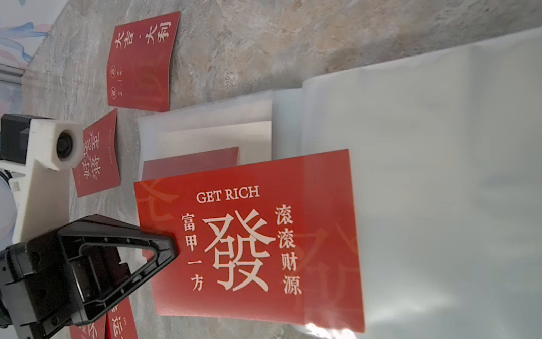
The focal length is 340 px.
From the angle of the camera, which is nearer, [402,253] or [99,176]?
[402,253]

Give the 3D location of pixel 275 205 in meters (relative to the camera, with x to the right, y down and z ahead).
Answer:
(0.001, 0.021, 0.209)

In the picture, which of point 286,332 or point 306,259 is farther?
point 286,332

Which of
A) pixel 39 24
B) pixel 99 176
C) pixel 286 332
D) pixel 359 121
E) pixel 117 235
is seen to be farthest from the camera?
pixel 39 24

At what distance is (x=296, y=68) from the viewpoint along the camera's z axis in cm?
24.9

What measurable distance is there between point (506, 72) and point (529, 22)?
1.10 inches

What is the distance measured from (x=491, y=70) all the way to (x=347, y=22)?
9.1 centimetres

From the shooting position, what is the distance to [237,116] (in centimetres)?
25.4

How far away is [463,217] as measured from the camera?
16.7cm

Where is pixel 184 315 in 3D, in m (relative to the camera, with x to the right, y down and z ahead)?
(-0.063, 0.098, 0.231)

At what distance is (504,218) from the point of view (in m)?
0.16

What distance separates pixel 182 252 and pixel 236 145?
8.2 centimetres

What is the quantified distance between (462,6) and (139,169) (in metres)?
0.29

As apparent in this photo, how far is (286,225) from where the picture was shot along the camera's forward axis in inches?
8.14

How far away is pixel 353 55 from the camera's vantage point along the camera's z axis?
223 mm

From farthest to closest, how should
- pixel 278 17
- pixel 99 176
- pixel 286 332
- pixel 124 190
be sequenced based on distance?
pixel 99 176 > pixel 124 190 > pixel 278 17 > pixel 286 332

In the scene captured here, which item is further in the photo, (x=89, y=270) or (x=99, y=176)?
(x=99, y=176)

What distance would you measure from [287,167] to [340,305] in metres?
0.08

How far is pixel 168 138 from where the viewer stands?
1.022ft

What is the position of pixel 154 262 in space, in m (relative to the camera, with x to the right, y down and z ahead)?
(-0.082, 0.061, 0.224)

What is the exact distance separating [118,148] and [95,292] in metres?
0.23

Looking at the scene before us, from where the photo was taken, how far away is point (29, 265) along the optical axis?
18.9 cm

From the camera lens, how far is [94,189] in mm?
447
